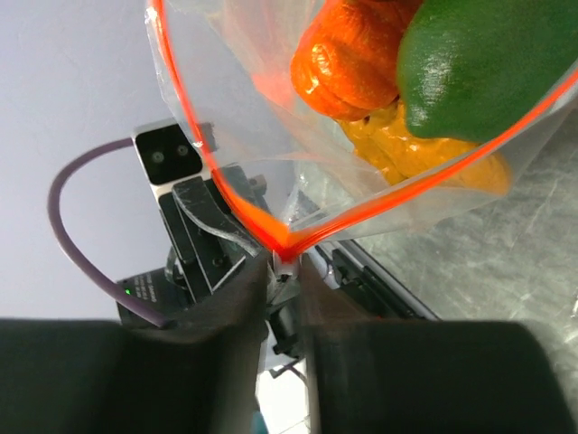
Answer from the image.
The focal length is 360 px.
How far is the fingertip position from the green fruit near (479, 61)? 10.7 centimeters
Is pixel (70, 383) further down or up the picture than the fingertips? down
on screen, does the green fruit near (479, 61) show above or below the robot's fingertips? above
